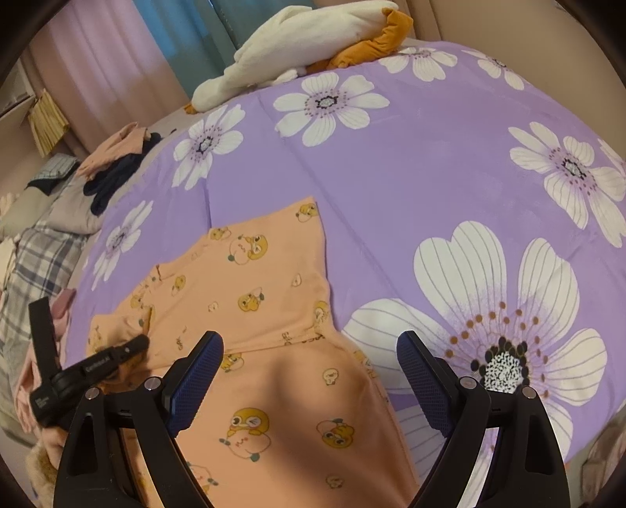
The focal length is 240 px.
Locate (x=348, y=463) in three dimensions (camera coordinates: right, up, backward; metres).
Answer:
(0.023, -0.123, -0.115)

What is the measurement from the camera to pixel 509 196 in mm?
187

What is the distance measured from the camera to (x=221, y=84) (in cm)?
59.4

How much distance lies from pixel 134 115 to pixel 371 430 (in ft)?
5.52

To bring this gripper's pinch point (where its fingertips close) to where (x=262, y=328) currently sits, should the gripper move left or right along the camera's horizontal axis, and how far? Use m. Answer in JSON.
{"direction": "left", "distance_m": 0.043}

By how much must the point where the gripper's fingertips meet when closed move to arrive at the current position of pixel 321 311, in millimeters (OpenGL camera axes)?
(6, 5, -50)

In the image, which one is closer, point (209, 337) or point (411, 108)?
point (209, 337)

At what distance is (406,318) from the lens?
0.17 metres

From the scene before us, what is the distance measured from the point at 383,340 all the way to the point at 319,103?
1.495 ft

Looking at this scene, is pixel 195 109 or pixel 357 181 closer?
pixel 357 181

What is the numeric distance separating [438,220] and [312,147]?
0.24m

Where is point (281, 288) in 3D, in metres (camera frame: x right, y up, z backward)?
(-0.027, -0.018, -0.214)

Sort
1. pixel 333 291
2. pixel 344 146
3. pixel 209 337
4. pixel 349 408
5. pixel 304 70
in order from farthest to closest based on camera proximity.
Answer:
pixel 304 70
pixel 344 146
pixel 333 291
pixel 349 408
pixel 209 337

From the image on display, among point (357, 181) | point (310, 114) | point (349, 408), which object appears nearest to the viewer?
point (349, 408)

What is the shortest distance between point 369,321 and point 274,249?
12.0cm

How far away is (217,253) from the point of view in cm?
26.7

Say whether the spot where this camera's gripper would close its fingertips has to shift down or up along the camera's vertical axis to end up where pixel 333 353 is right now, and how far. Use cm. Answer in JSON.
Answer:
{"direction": "down", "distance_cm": 2.4}

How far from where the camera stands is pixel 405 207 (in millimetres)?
226

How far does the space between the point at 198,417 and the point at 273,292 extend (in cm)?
13.4

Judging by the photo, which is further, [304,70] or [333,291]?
[304,70]

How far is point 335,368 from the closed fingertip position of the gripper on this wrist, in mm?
47

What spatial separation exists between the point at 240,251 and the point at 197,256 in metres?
0.07

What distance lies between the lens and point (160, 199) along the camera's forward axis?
1.564 ft

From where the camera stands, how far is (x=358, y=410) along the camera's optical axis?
0.14 m

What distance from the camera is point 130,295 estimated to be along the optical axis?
0.996 ft

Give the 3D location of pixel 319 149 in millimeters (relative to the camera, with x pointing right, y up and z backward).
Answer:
(11, 184, -339)

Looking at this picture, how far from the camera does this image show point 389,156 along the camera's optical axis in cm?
28.1
